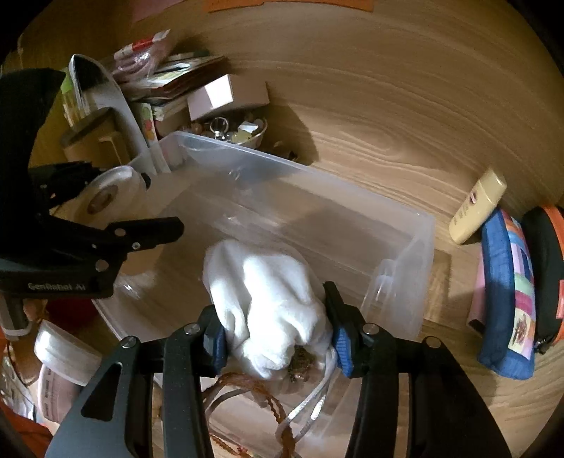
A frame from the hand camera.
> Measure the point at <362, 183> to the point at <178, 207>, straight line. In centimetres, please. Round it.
23 centimetres
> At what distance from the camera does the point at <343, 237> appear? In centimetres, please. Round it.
19 centimetres
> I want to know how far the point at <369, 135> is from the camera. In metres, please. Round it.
0.22 metres
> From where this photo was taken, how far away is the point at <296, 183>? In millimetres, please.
168 millimetres
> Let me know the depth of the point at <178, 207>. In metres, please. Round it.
0.23 metres
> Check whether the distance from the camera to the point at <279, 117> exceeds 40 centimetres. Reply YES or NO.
NO
